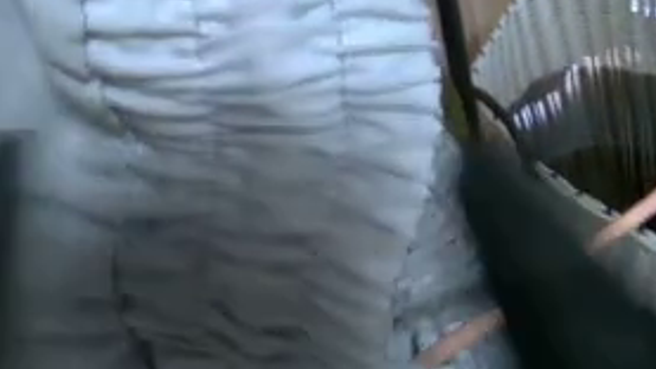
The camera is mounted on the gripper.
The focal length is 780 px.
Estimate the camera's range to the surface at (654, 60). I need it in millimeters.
1142 mm.
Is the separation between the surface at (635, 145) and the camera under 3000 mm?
Yes
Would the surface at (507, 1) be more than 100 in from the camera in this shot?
No
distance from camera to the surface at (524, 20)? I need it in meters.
Roughly 1.157 m from the viewpoint.
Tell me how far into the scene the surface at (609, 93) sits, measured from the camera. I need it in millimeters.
Estimated at 1224 mm.
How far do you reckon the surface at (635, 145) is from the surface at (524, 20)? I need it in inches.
The distance is about 10.6 in.
